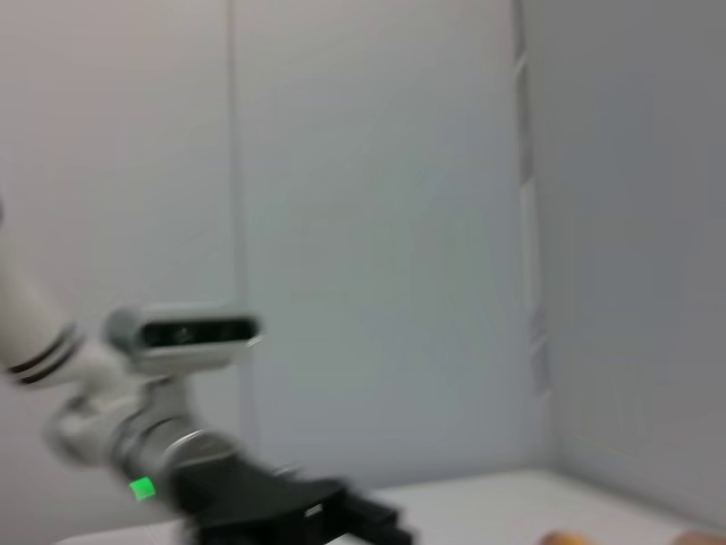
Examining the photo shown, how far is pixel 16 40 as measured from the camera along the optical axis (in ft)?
2.706

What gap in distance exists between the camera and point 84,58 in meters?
0.851

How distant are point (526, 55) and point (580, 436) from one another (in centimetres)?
53.7

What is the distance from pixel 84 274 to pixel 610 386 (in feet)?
2.167

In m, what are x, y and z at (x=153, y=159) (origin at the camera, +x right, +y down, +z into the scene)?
(-0.275, -0.145, 0.875)

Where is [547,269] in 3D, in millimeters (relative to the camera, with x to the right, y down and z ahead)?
(249, -6, 971)

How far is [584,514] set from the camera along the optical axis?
832mm

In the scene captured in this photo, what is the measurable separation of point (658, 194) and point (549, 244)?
23.5 centimetres

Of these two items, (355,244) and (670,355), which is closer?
(670,355)

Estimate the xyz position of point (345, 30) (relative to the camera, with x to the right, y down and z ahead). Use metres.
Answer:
(-0.035, -0.339, 0.958)

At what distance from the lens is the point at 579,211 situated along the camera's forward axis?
2.878 feet

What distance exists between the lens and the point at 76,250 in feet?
2.761

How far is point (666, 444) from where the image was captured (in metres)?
0.764

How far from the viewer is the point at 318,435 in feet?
3.091

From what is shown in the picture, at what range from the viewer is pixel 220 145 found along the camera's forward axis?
90.4 centimetres

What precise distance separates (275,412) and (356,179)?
1.113ft

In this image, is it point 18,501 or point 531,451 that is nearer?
point 18,501

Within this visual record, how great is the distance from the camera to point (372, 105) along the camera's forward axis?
0.974 m

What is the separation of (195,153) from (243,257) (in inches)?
5.76

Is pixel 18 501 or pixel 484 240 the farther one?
pixel 484 240

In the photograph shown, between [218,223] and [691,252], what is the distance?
0.562 meters
